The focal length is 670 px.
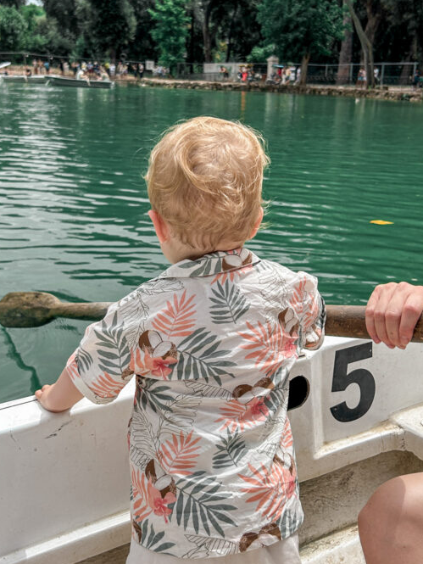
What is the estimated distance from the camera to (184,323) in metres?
1.23

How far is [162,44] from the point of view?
156 feet

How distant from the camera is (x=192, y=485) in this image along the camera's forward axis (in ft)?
4.05

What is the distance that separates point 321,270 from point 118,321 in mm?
5012

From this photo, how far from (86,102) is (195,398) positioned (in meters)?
26.8

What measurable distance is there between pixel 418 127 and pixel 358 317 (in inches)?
710

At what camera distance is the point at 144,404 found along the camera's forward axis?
4.35ft

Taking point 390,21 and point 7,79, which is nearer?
point 390,21

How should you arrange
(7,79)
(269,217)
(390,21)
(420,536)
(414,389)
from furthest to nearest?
(7,79) → (390,21) → (269,217) → (414,389) → (420,536)

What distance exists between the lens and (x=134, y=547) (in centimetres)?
132

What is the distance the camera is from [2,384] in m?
3.99

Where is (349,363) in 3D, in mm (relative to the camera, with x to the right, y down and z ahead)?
(407, 237, 1999)

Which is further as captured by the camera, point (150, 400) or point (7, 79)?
point (7, 79)

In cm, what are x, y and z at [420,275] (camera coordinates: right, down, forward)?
(191, -7, 615)

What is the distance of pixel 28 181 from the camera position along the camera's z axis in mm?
9456

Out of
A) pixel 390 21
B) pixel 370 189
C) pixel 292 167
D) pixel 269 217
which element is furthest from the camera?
pixel 390 21

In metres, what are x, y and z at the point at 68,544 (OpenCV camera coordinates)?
(-0.33, 0.61, 1.60)

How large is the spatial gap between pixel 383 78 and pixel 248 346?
39557 mm

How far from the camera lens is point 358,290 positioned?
5.75 metres

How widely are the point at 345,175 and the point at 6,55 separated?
54.3 metres

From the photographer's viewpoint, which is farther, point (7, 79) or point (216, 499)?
point (7, 79)

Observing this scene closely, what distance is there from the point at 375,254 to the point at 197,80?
41228 mm

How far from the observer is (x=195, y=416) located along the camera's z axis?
1.25m
